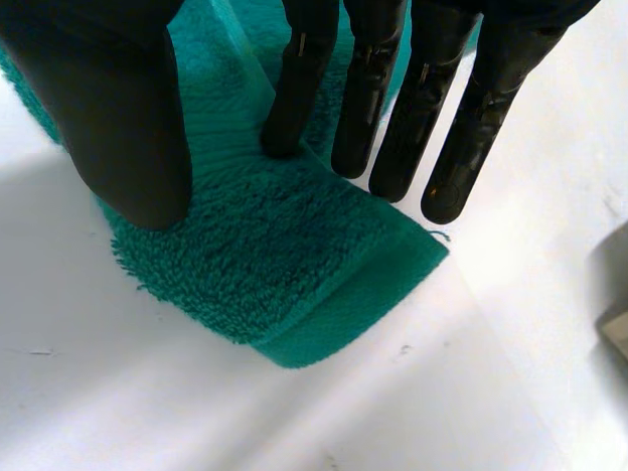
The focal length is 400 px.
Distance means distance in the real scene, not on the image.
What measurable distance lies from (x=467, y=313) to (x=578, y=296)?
0.308ft

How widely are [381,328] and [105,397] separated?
109 millimetres

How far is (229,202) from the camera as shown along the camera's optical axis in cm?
14.6

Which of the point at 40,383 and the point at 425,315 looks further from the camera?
the point at 425,315

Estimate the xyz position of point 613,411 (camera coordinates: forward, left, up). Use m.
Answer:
(0.230, -0.173, -0.102)

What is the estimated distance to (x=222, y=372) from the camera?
141mm

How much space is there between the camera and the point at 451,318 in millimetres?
193

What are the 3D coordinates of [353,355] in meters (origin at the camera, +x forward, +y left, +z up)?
(0.166, -0.016, -0.050)

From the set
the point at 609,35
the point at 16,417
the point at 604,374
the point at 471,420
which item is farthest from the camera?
the point at 609,35

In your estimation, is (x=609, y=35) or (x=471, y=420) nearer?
(x=471, y=420)

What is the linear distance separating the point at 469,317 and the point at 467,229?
0.152 ft

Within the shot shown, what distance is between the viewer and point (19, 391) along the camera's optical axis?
4.52 inches

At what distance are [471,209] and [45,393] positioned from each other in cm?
20.4

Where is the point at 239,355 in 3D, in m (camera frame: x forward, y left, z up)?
(0.145, 0.027, -0.044)

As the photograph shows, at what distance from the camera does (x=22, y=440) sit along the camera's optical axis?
113 mm

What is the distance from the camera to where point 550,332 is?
0.729 feet

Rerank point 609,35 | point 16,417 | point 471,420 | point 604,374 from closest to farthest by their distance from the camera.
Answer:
point 16,417, point 471,420, point 604,374, point 609,35

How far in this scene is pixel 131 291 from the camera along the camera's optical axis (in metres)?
0.134

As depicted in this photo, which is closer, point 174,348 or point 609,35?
point 174,348

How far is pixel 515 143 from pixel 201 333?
220 millimetres

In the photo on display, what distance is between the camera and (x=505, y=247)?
223mm

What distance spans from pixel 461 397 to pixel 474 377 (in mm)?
12

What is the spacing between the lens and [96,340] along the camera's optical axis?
0.126 meters
